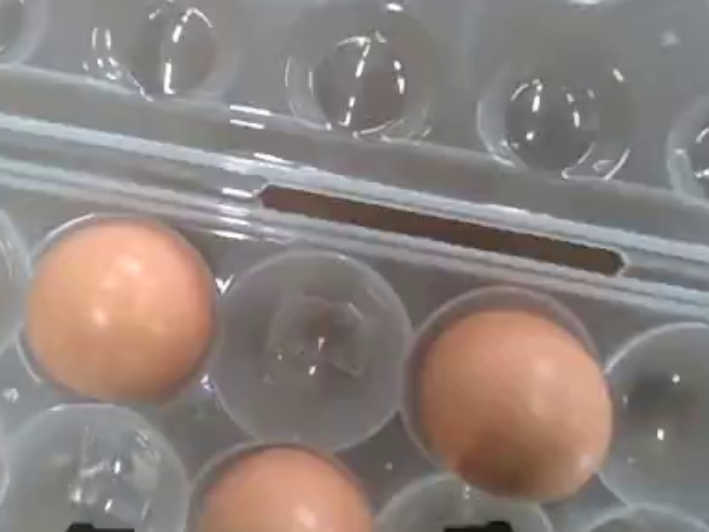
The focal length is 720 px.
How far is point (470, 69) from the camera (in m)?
0.174
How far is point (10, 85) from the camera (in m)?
0.170
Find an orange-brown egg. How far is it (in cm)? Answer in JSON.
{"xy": [122, 293], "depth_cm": 15.1}
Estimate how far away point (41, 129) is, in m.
0.160
